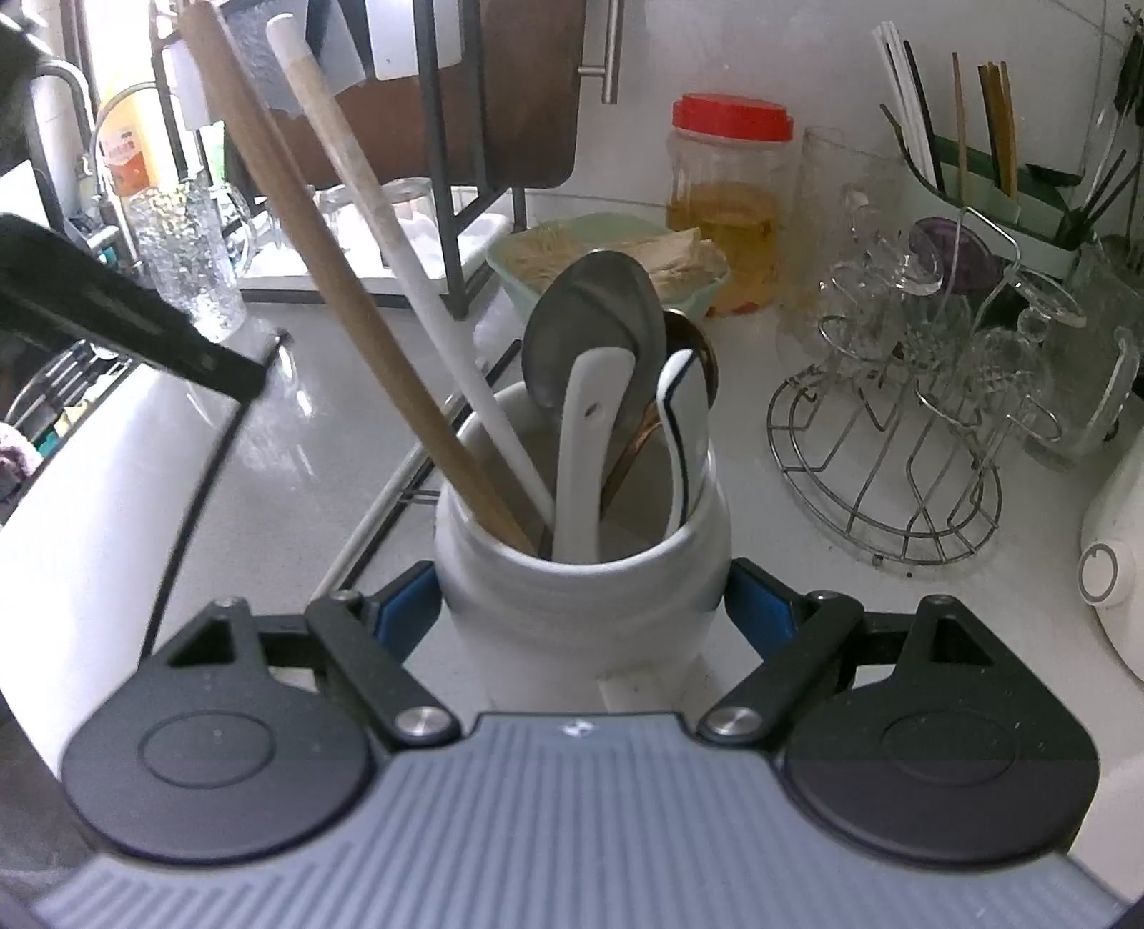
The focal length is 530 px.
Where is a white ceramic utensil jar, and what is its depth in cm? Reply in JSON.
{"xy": [609, 637], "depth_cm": 10.2}
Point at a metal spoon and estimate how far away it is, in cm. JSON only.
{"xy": [685, 334], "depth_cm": 11.1}
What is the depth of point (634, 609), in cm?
10.2
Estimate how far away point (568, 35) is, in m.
0.317
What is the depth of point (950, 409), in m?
0.293
